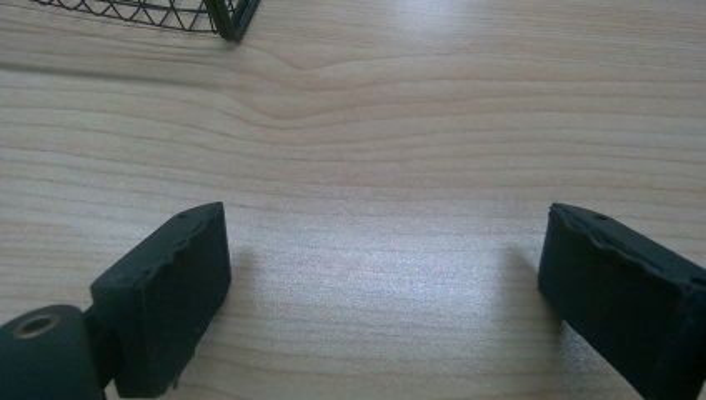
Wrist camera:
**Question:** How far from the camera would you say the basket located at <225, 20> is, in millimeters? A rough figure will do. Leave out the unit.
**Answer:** 139

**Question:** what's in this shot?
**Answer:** A wrist-camera view of two dark gripper fingers over a light wood-grain surface, with part of a dark wire mesh object at the top left.

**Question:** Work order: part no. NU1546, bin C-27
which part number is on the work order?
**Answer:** The part number is NU1546.

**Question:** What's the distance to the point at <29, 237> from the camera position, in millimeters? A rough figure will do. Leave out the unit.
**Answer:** 108

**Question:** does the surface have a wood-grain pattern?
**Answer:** Yes, it does

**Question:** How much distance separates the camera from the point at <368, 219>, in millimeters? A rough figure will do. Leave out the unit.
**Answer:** 112

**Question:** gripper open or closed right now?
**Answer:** Open

